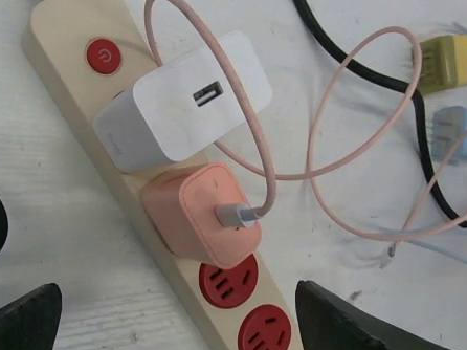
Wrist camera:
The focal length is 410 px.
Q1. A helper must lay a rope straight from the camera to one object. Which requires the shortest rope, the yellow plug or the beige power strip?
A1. The beige power strip.

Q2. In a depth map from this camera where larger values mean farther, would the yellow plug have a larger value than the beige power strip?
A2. Yes.

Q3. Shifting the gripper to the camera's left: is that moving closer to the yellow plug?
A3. No.

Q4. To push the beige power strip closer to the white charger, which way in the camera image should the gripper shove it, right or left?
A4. Right.

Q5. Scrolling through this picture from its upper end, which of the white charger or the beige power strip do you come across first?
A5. The beige power strip.

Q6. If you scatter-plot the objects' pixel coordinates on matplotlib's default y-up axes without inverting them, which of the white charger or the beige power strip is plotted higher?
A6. The white charger.

